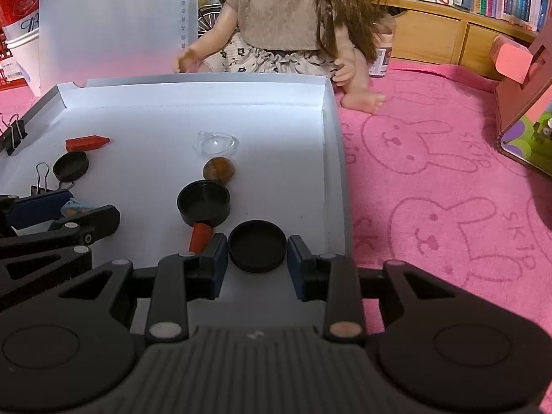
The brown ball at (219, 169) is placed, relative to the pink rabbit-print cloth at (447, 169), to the left in this shot.
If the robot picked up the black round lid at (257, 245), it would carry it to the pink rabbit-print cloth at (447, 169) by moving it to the right in the frame.
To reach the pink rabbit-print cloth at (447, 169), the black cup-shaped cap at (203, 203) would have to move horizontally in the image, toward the right.
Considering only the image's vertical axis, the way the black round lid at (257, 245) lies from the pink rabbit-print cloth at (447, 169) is down.
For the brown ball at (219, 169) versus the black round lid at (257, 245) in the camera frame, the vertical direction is up.
